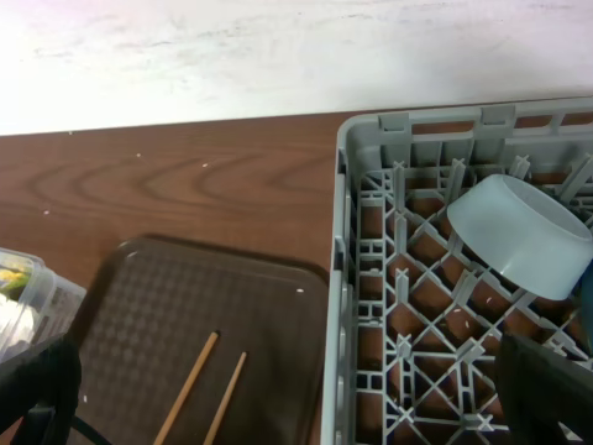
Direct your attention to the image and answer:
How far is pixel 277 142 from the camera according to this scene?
542 mm

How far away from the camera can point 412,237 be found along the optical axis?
0.422 metres

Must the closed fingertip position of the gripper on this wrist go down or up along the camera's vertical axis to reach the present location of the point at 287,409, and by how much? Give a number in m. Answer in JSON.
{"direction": "down", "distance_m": 0.147}

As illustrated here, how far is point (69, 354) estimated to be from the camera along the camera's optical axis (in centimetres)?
8.9

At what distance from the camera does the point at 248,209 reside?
504 millimetres

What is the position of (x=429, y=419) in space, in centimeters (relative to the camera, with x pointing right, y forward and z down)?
(11.4, 34.5, 16.9)

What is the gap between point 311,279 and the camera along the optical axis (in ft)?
1.446

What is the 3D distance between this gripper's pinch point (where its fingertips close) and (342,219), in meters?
0.273

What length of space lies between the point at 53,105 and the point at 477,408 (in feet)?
2.219

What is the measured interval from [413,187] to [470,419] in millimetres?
235

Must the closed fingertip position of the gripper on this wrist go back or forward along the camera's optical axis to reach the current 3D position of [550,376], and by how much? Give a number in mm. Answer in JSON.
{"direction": "back", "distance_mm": 19}

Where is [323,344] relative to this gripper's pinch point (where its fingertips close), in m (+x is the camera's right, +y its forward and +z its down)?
(0.028, 0.313, 0.089)

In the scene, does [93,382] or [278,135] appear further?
[278,135]

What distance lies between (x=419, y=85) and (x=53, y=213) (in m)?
0.535

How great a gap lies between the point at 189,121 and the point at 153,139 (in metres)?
0.060

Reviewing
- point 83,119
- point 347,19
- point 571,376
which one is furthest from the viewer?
point 83,119

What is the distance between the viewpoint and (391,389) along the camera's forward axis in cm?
36.6

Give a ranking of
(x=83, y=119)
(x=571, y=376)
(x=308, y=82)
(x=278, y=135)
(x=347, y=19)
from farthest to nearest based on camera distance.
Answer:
(x=83, y=119) > (x=278, y=135) > (x=308, y=82) > (x=347, y=19) > (x=571, y=376)

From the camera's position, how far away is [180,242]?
505 millimetres

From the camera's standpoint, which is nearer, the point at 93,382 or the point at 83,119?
the point at 93,382

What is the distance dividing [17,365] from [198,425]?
37.4 centimetres

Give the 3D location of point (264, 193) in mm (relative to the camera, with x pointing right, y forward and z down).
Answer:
(-40, 510, -37)

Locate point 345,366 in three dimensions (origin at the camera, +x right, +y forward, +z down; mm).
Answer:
(41, 339, 121)

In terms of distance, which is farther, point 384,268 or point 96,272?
point 96,272

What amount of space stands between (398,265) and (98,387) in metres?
0.355

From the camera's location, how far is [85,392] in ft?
1.450

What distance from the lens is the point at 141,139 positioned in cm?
60.5
